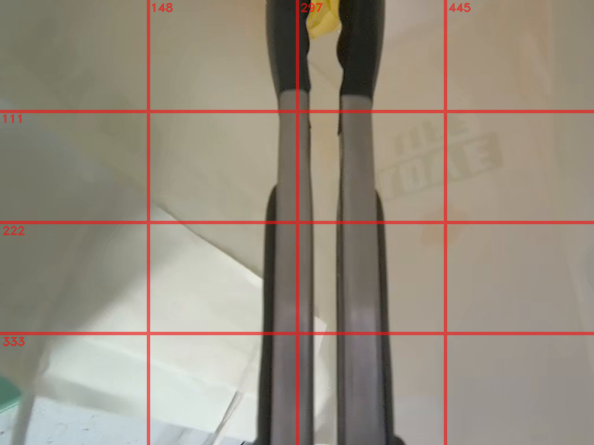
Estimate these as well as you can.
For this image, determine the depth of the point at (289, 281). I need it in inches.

2.9 inches

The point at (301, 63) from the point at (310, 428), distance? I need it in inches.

2.7 inches

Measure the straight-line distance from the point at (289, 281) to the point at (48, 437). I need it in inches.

8.7 inches

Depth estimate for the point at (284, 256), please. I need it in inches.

3.0 inches

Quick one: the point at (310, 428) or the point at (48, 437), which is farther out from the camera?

The point at (48, 437)

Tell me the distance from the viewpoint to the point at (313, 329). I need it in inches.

2.9 inches

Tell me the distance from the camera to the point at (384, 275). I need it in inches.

3.1 inches

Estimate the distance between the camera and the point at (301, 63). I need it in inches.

3.5 inches

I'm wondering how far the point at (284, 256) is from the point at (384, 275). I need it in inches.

0.8 inches

